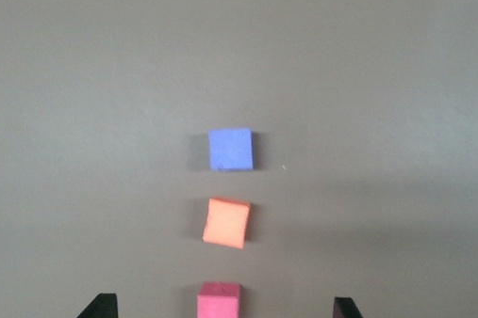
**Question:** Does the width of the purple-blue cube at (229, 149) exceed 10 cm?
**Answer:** no

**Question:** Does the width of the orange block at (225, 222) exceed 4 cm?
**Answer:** yes

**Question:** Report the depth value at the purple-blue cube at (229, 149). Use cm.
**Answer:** Somewhere near 53 cm.

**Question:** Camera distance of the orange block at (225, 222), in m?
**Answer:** It's roughly 0.56 m from the lens.

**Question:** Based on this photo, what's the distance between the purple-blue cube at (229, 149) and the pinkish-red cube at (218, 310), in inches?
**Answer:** Just about 10 in.

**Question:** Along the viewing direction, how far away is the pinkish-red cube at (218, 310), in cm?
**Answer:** I'd say 55 cm.

